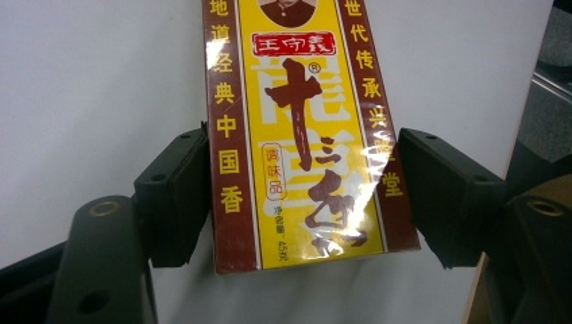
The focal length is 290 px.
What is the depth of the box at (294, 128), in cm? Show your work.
Real span: about 5.4 cm
Edge pixels: (209, 137), (391, 119)
Span in pixels = sqrt((391 - 209)^2 + (137 - 119)^2) = 183 px
Depth = focal length * real span / span in pixels = 290 * 5.4 / 183 = 8.6 cm
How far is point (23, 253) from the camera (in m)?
0.088
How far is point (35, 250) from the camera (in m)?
0.089
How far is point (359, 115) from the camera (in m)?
0.088
